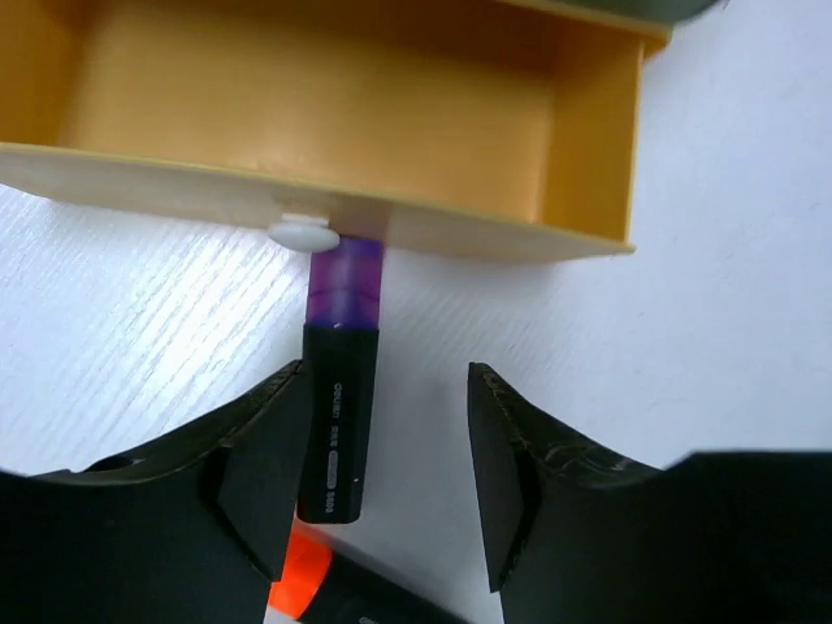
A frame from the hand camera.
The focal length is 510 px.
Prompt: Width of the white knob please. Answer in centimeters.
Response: Approx. 1.1 cm

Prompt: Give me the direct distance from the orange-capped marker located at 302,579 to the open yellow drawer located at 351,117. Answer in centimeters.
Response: Approx. 16.9 cm

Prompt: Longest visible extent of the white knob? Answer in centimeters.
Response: Approx. 2.0 cm

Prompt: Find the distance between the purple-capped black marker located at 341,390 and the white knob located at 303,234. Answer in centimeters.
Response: Approx. 6.1 cm

